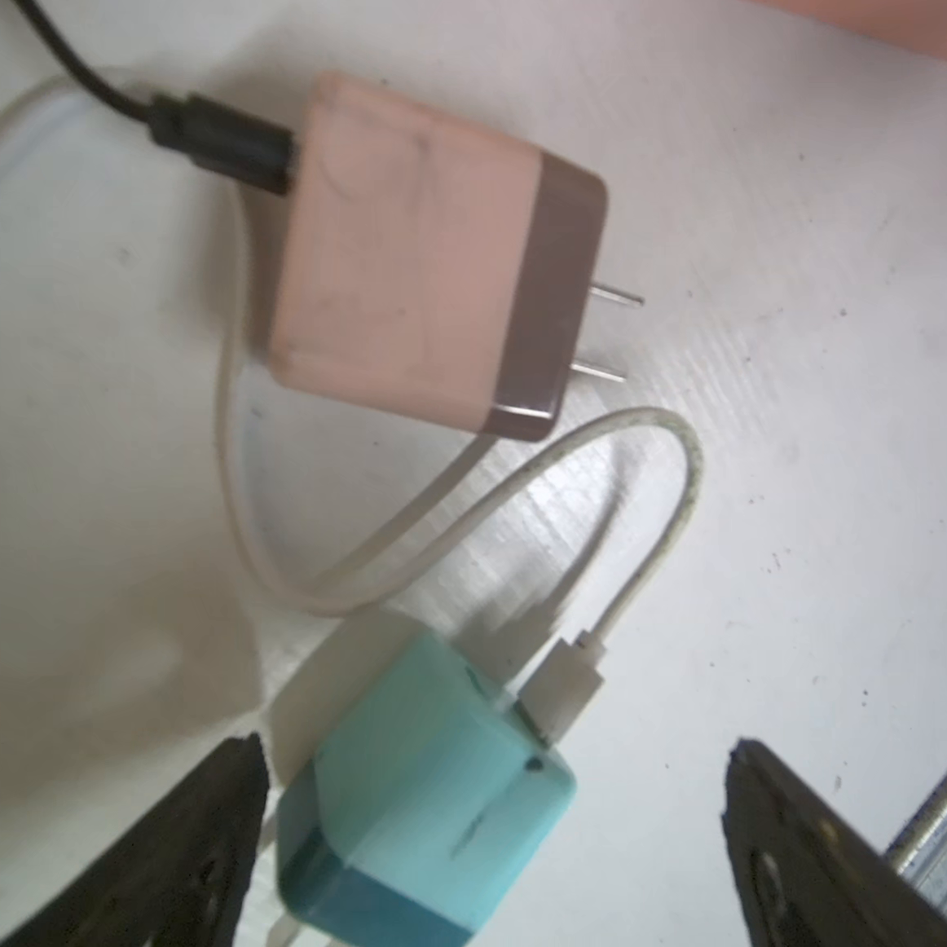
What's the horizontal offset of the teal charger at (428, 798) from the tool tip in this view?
0.012 meters left.
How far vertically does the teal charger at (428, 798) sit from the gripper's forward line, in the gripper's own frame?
That's 0.007 meters down, gripper frame.
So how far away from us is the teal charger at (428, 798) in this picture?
It's roughly 0.098 meters from the lens.
